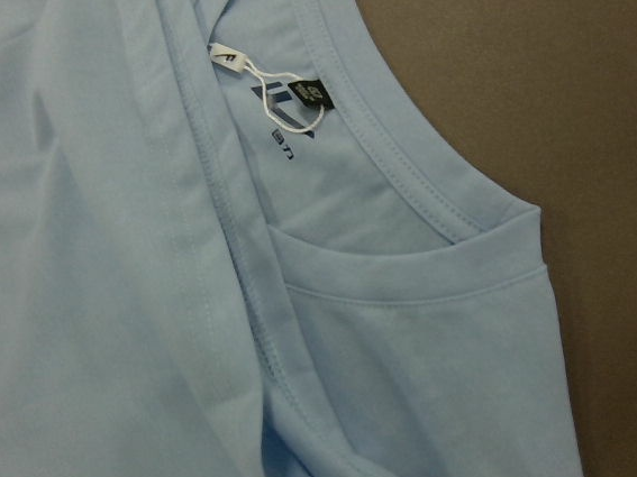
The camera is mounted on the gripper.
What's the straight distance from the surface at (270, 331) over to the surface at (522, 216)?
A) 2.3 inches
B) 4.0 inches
B
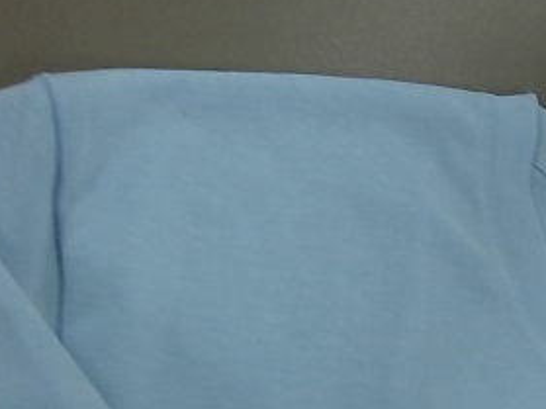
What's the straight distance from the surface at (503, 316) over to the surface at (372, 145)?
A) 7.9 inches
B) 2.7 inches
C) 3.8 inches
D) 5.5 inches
B
